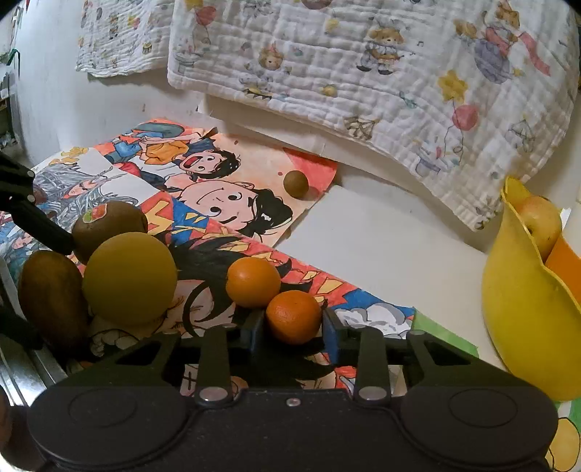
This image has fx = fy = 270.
(1) If motion from the mottled brown round fruit at 295,182's position to the kiwi-like fruit at 112,218's position continued one more equal step, would it end up to the right or left of the kiwi-like fruit at 112,218?
Solution: left
(2) Suppose the mottled brown round fruit at 295,182 was accidentally set down in the kiwi-like fruit at 112,218's spot. To return it, should it go right or left in this view?
Solution: right
(3) For the mottled brown round fruit at 295,182 and the kiwi-like fruit at 112,218 to be equally far from the camera by moving only the kiwi-like fruit at 112,218, should the kiwi-like fruit at 112,218 go toward the camera or away from the camera?
Solution: away from the camera
